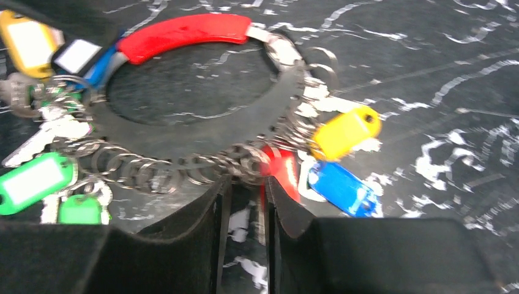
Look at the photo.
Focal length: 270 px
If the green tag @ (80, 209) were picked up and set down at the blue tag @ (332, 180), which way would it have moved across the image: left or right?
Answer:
right
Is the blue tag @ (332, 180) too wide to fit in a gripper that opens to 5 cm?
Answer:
No
